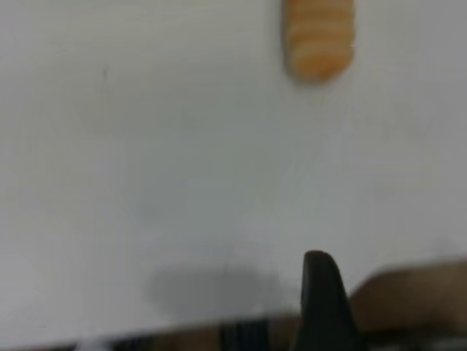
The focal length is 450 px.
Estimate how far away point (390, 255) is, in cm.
37.6
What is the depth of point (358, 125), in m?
0.403
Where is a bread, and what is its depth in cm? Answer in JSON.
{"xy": [318, 25], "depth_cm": 37.6}
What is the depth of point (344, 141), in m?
0.399
